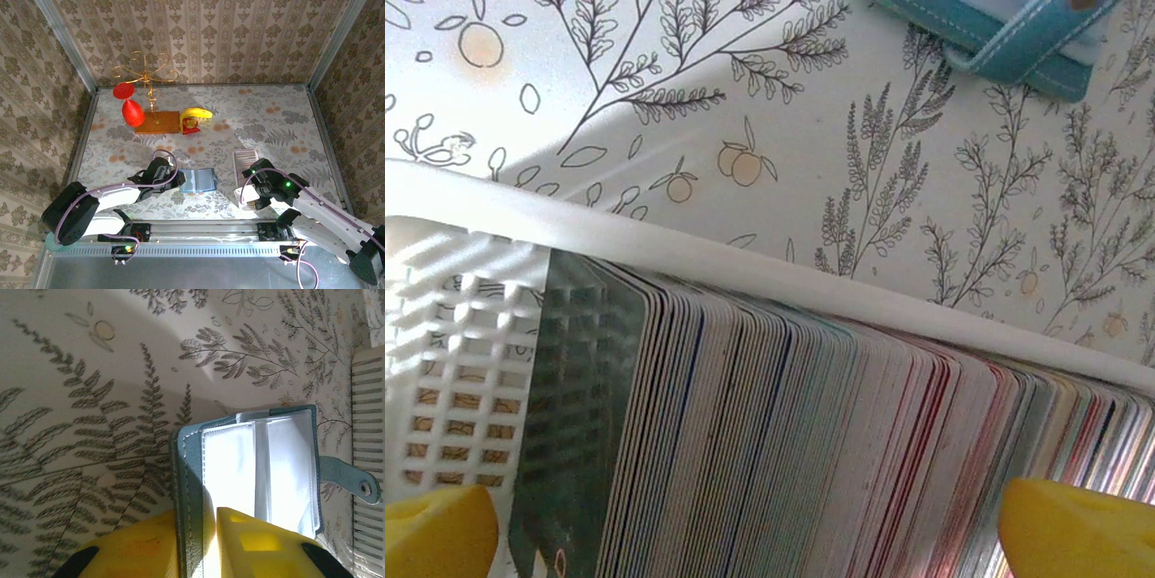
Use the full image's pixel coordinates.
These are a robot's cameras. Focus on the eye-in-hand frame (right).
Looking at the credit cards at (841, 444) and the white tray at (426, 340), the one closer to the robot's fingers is the credit cards.
